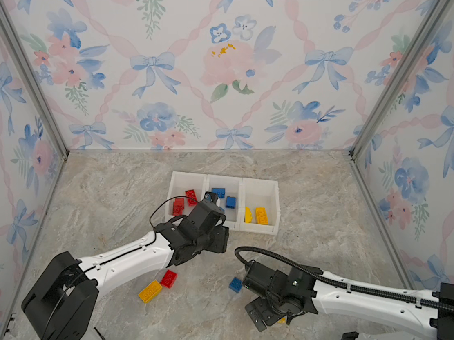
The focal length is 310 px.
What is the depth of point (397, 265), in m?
0.952
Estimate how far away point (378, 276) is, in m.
0.911
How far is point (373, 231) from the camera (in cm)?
101.3
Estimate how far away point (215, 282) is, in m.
0.897
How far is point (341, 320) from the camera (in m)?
0.832
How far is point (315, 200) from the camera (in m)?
1.088
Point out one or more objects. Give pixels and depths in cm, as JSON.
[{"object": "yellow lego brick", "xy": [153, 289], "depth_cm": 86.7}]
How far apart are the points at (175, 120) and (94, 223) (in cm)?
47.8
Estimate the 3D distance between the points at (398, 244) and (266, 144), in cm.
57.8
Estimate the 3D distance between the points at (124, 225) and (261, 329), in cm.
52.8
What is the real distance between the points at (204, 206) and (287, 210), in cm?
51.5
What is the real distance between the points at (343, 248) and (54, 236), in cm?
93.0
